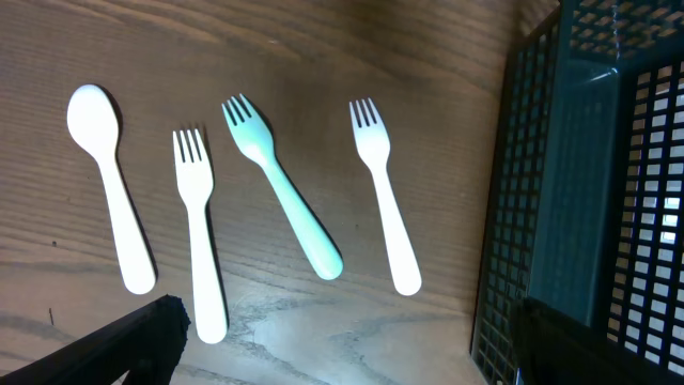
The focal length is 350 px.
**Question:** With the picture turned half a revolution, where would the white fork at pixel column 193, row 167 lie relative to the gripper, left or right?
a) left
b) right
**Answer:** b

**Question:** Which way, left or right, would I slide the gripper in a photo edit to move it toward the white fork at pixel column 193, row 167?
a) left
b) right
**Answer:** a

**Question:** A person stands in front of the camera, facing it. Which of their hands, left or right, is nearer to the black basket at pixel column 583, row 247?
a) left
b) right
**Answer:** a

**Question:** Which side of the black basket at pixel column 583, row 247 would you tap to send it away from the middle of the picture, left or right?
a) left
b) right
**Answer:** a

